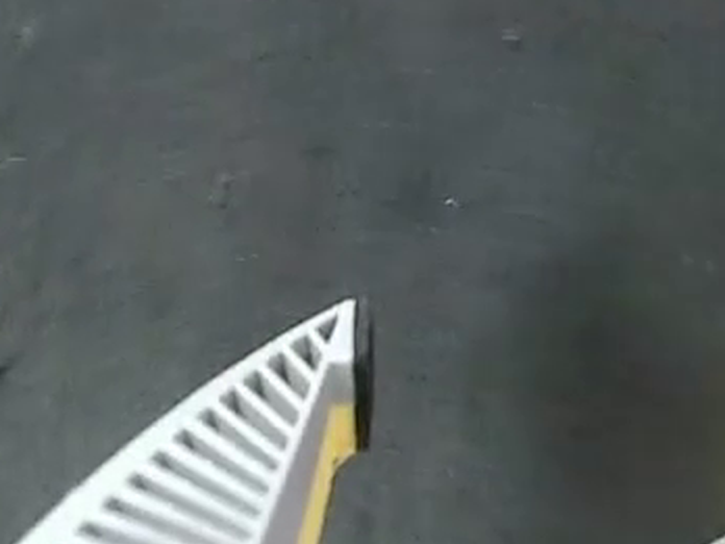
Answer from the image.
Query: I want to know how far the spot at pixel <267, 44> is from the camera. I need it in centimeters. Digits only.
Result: 18.9
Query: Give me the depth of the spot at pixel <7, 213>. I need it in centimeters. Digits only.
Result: 19.2
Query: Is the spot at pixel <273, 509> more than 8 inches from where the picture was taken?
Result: no
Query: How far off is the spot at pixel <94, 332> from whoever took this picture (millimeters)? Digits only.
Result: 186
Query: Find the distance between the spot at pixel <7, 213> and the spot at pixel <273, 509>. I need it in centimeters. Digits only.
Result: 12.0
